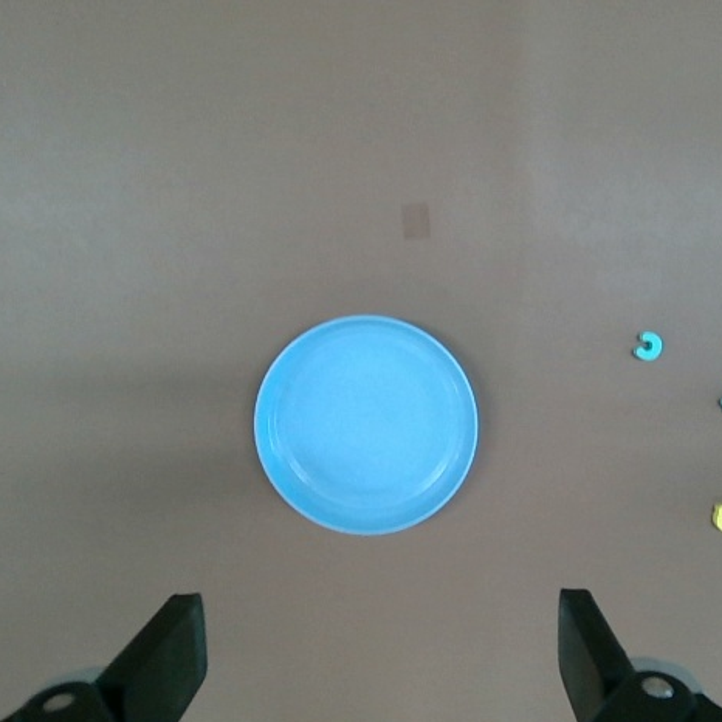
I'm curious how wide the blue plate near [364, 417] is. Roughly is fine.
Answer:
20cm
the depth at the blue plate near [364, 417]? Roughly is fine.
Answer:
55cm
